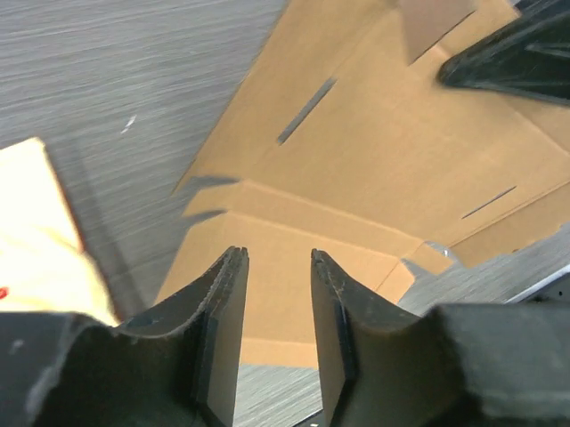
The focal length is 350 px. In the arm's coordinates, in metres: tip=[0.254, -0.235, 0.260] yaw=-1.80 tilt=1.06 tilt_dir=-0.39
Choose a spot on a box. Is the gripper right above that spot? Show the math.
Box: pixel (393, 162)
Where the gripper would land: (219, 267)
Offset right in the picture ≈ 0.093 m
Offset up in the picture ≈ 0.066 m
Picture right, in the arm's axes = (cos(yaw), sin(yaw)) = (cos(-1.80), sin(-1.80)) = (-0.227, -0.974)
Picture up, in the arm's axes = (-sin(yaw), cos(yaw)) = (0.974, -0.227)
Move = offset right * picture right + offset up * picture up = 0.093 * (-0.227, -0.974) + 0.066 * (0.974, -0.227) = (0.043, -0.106) m
Target = tip + move = (0.254, -0.235) + (0.043, -0.106) = (0.297, -0.341) m
Length of the move = sqrt(0.043^2 + (-0.106)^2) = 0.114 m
Lined up (within 0.02 m)? 0.114 >= 0.02, so no
